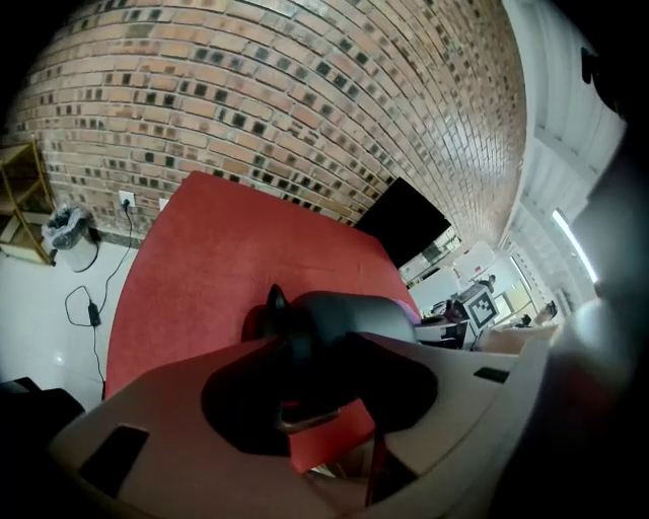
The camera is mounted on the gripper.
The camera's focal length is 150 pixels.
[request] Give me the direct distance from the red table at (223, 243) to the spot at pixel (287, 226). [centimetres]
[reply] About 17.4 centimetres.
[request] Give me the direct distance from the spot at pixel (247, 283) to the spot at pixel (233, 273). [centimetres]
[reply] About 2.9 centimetres.
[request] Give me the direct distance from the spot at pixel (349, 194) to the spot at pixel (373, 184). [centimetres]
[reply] About 15.0 centimetres.
